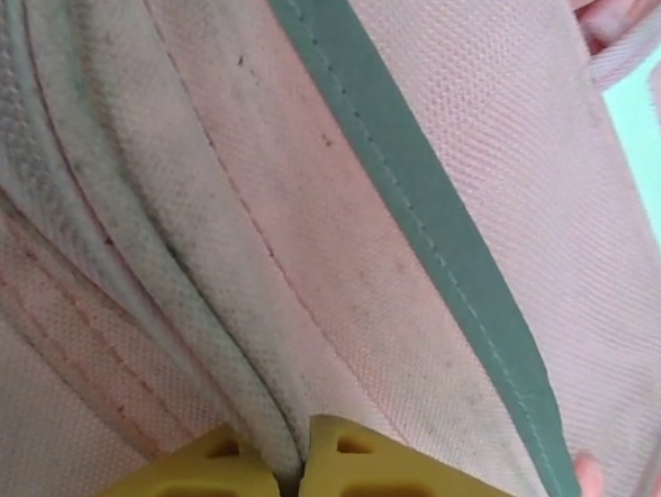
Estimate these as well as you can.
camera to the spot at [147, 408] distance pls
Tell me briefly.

Roughly 0.09 meters from the viewpoint.

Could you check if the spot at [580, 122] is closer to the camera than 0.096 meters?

No

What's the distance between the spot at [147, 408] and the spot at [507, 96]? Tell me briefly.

roughly 0.11 meters

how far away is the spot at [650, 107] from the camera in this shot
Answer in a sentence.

I'd say 0.20 meters.

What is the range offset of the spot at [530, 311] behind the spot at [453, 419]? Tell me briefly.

About 0.03 meters.

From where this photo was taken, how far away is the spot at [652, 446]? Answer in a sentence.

The spot at [652, 446] sits about 0.21 meters away.

